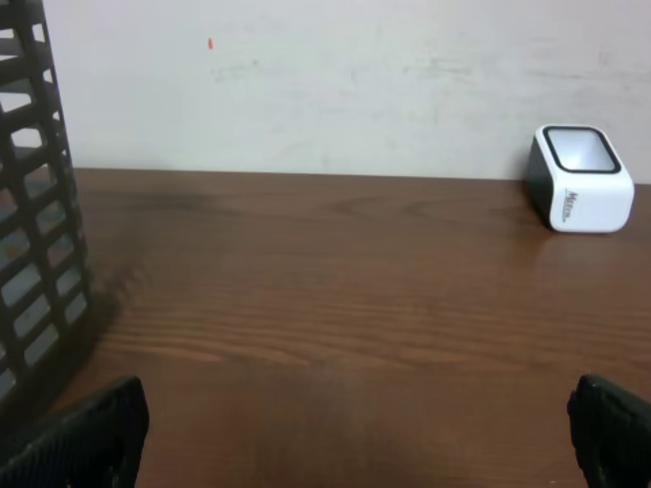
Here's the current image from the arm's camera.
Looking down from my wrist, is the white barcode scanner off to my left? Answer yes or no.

no

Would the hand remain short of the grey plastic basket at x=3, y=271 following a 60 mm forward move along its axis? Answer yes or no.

yes

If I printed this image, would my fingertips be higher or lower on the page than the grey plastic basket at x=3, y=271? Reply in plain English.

In the image, the fingertips appear lower than the grey plastic basket at x=3, y=271.

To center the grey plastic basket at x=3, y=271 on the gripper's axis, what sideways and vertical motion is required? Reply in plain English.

It's 180 mm left and 39 mm down.

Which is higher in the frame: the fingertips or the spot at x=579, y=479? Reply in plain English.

In the frame, the fingertips appear higher than the spot at x=579, y=479.

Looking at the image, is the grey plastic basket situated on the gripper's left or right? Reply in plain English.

left

